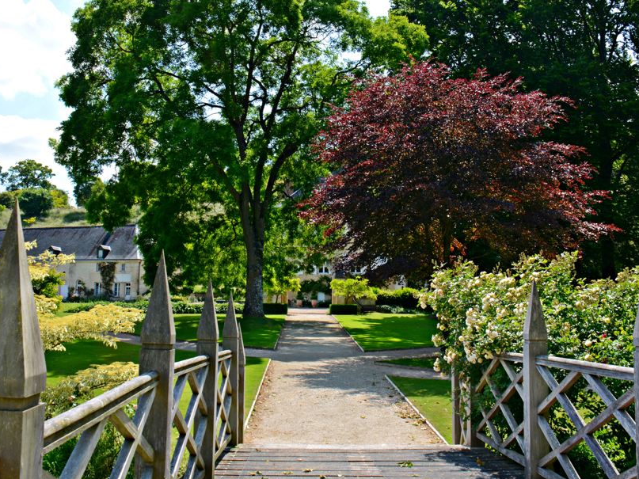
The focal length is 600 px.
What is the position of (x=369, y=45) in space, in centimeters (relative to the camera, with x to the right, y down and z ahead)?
(205, -800, 2457)

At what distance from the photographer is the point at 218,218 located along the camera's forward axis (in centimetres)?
3152

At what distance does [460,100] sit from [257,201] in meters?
15.2

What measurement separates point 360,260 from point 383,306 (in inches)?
1036

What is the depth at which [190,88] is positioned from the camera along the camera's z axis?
25823mm

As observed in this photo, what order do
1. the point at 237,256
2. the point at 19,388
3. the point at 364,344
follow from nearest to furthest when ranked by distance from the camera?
the point at 19,388 → the point at 364,344 → the point at 237,256

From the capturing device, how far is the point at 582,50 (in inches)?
969

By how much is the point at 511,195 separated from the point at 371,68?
11.4 meters

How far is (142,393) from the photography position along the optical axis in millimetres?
4185

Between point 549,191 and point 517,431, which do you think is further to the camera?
point 549,191

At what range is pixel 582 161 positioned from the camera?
2421 cm

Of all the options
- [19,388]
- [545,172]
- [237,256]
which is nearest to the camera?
[19,388]

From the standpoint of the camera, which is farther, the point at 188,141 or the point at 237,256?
the point at 237,256

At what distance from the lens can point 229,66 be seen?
82.7 feet

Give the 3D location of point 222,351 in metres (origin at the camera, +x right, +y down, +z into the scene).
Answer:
(-1.14, 1.31, 7.12)

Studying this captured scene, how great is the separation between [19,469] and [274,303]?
130 feet

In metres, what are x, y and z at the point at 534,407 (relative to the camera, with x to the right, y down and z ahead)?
(2.12, 1.65, 6.01)

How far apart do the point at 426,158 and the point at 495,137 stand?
5.88ft

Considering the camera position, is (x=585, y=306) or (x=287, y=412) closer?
(x=585, y=306)

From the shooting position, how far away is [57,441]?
2.76m

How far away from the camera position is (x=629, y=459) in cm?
549

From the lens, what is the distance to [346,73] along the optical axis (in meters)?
26.1

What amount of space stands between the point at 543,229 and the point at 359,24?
1294cm
